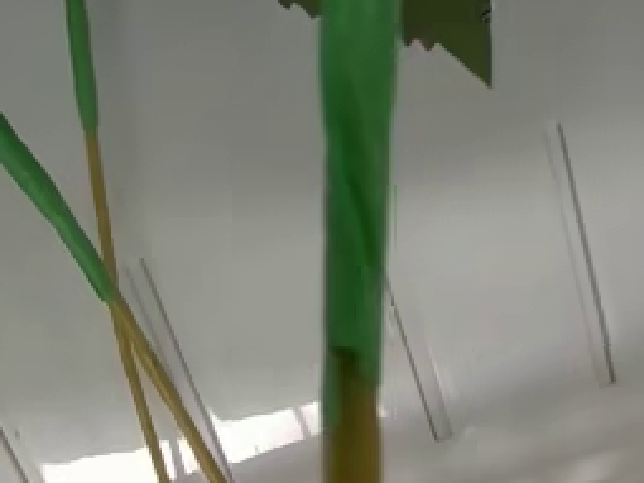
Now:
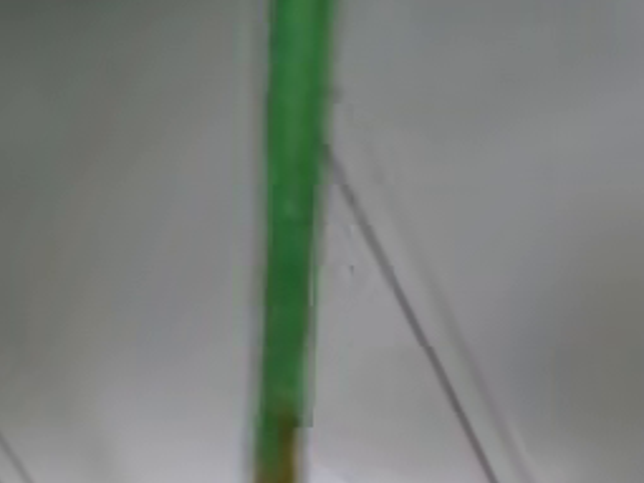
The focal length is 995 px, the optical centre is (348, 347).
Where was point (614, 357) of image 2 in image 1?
[481, 323]
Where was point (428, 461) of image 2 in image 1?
[386, 365]
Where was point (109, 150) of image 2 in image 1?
[263, 197]
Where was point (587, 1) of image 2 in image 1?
[491, 162]
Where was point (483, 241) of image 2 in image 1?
[430, 262]
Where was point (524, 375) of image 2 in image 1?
[439, 327]
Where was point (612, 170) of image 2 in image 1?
[492, 237]
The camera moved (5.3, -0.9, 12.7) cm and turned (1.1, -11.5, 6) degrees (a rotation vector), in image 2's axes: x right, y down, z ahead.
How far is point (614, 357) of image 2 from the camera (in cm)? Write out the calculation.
In image 1: (481, 323)
Lens distortion: small
Without the rotation = (481, 323) rotated by (-1.1, 11.5, -6) degrees = (690, 316)
Parallax in x = 690 - 614 = 76 px
Pixels from centre = 690 - 348 = 342 px
Depth = (focal length * move right - pixels from centre * move ahead) / parallax = (995 * 5.3 - 342 * 12.7) / 76 = (5273.5 - 4343.4) / 76 = 930.1 / 76 = 12.2 cm
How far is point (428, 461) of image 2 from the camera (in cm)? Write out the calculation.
In image 1: (386, 365)
Lens distortion: small
Without the rotation = (386, 365) rotated by (-1.1, 11.5, -6) degrees = (593, 370)
Parallax in x = 593 - 428 = 165 px
Pixels from centre = 593 - 348 = 245 px
Depth = (focal length * move right - pixels from centre * move ahead) / parallax = (995 * 5.3 - 245 * 12.7) / 165 = (5273.5 - 3111.5) / 165 = 2162 / 165 = 13.1 cm
